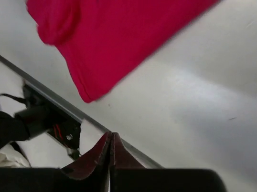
how far in front of the tool tip is the metal rail at pixel (x=72, y=112), along the approach
Give it in m. Use a full sentence.
Answer:
The forward distance from the fingertips along the gripper's axis to the metal rail at pixel (x=72, y=112) is 0.150 meters.
Is the metal rail at pixel (x=72, y=112) to the gripper's left or to its right? Use a full sentence.
Answer:
Relative to the gripper, the metal rail at pixel (x=72, y=112) is on the left.
